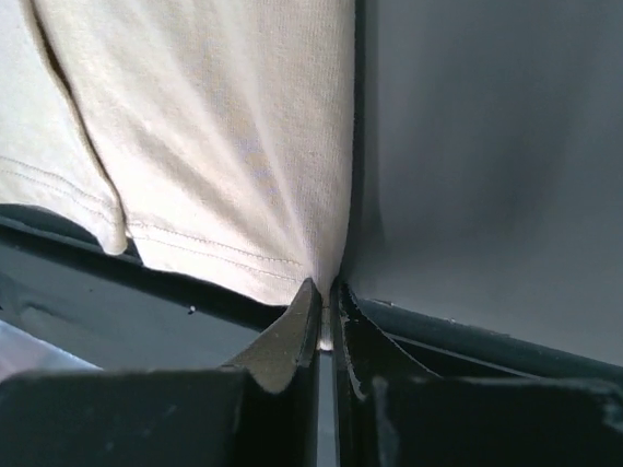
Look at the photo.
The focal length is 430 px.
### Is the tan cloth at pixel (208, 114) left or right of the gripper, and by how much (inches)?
Around 1.4 in to the left.

